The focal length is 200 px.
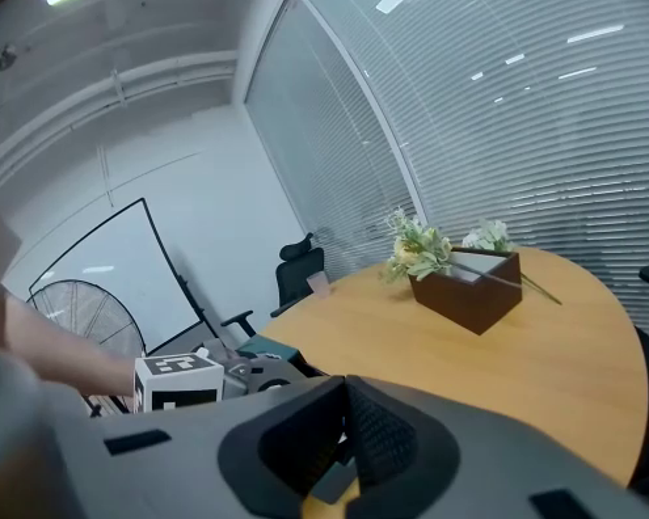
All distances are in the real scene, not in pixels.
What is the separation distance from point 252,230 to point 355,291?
122.2cm

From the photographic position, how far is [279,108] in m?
1.202

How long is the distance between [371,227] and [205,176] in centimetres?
144.0

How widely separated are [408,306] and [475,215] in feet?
1.510

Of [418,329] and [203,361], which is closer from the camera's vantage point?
[203,361]

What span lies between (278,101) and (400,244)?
1.386 metres

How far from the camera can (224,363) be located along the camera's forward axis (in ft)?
0.520

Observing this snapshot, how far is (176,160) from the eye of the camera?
1.434 meters

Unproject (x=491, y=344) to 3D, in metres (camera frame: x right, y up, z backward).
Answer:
(0.247, -0.123, -0.220)

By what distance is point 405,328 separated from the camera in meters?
0.364

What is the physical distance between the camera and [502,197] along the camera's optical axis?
48.8 centimetres

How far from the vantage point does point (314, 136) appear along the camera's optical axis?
1.091 metres

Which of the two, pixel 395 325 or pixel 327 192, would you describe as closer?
pixel 395 325

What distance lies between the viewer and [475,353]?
0.222 meters

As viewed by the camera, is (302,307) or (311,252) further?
(311,252)

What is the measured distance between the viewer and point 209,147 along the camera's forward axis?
5.007 feet

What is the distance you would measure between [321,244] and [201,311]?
0.972 m

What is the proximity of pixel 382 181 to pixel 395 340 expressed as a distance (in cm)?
75.4

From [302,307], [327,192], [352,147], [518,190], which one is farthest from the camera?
[327,192]

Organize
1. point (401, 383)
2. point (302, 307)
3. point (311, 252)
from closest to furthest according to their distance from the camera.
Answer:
point (401, 383), point (302, 307), point (311, 252)

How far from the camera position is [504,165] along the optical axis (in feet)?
1.465

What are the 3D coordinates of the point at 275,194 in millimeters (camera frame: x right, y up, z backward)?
(-418, 558, -1667)

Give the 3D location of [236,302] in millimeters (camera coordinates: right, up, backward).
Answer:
(-732, -342, -1561)
